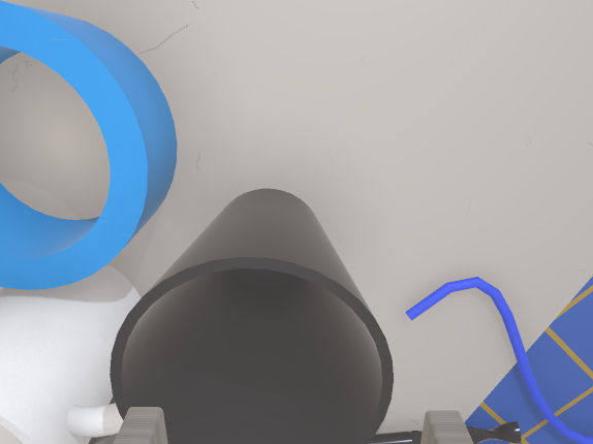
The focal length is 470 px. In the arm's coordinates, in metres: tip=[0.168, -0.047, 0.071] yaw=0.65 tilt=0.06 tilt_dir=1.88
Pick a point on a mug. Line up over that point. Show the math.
Mug: at (37, 383)
Spot straight below the gripper: (289, 237)
Gap right in the image ≈ -0.084 m
Gap up in the image ≈ -0.021 m
Image right, in the arm's axes = (cos(yaw), sin(yaw)) = (cos(0.65), sin(0.65)) = (0.796, 0.605)
Image up, in the arm's axes = (-sin(yaw), cos(yaw)) = (-0.605, 0.796)
Move = gap right * image right + gap up * image up = -0.084 * (0.796, 0.605) + (-0.021) * (-0.605, 0.796) = (-0.054, -0.068) m
Goal = tip + move = (0.168, -0.047) + (-0.054, -0.068) = (0.114, -0.115) m
Distance to move = sqrt((-0.054)^2 + (-0.068)^2) = 0.087 m
Lined up before the move (within 0.02 m)? 0.087 >= 0.02, so no
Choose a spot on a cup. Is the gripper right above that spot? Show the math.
Cup: at (256, 351)
Spot straight below the gripper: (289, 237)
Gap right in the image ≈ -0.013 m
Gap up in the image ≈ -0.033 m
Image right, in the arm's axes = (cos(yaw), sin(yaw)) = (cos(0.65), sin(0.65)) = (0.796, 0.605)
Image up, in the arm's axes = (-sin(yaw), cos(yaw)) = (-0.605, 0.796)
Move = gap right * image right + gap up * image up = -0.013 * (0.796, 0.605) + (-0.033) * (-0.605, 0.796) = (0.010, -0.034) m
Goal = tip + move = (0.168, -0.047) + (0.010, -0.034) = (0.178, -0.081) m
Distance to move = sqrt(0.010^2 + (-0.034)^2) = 0.035 m
Lined up (within 0.02 m)? 0.035 >= 0.02, so no
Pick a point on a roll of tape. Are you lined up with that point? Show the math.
Roll of tape: at (123, 116)
Spot straight below the gripper: (289, 237)
Gap right in the image ≈ -0.057 m
Gap up in the image ≈ 0.060 m
Image right, in the arm's axes = (cos(yaw), sin(yaw)) = (cos(0.65), sin(0.65)) = (0.796, 0.605)
Image up, in the arm's axes = (-sin(yaw), cos(yaw)) = (-0.605, 0.796)
Move = gap right * image right + gap up * image up = -0.057 * (0.796, 0.605) + 0.060 * (-0.605, 0.796) = (-0.082, 0.013) m
Goal = tip + move = (0.168, -0.047) + (-0.082, 0.013) = (0.086, -0.034) m
Distance to move = sqrt((-0.082)^2 + 0.013^2) = 0.083 m
Lined up (within 0.02 m)? 0.083 >= 0.02, so no
